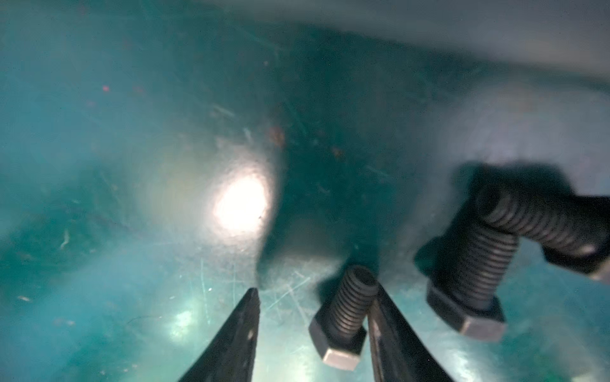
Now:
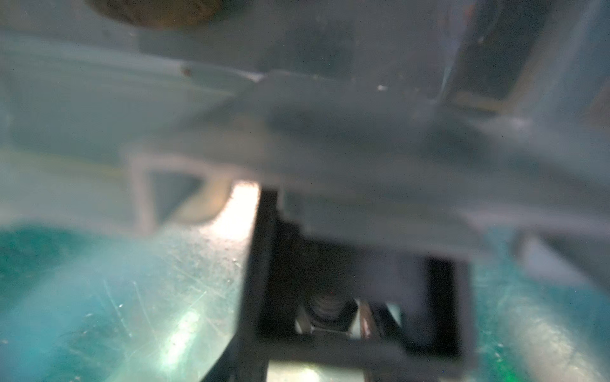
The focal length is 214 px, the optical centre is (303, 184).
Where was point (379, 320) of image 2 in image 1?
on the gripper
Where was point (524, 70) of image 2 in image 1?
out of view
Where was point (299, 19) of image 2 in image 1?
out of view
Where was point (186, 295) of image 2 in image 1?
[292, 278]
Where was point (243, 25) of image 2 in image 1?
out of view
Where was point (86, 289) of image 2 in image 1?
[185, 267]
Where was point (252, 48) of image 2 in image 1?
out of view
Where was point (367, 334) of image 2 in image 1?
on the gripper
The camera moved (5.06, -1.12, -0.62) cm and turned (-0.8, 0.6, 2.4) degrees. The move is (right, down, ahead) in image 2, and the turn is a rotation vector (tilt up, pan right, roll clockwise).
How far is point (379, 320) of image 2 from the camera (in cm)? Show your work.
In image 1: it moves with the camera, so can't triangulate
Estimated depth ≈ 6.4 cm
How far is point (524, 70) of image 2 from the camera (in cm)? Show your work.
In image 1: out of view, so can't triangulate
Estimated depth ≈ 5.4 cm
